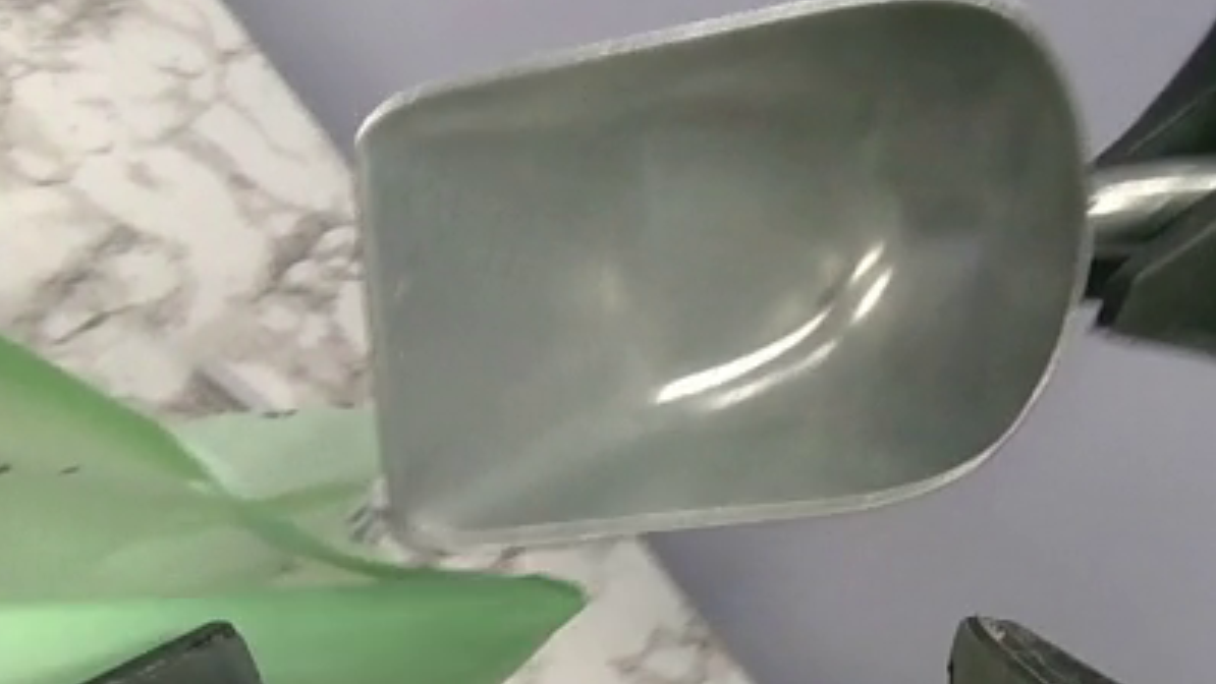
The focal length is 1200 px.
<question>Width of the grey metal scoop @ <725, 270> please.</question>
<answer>About 7.3 cm</answer>
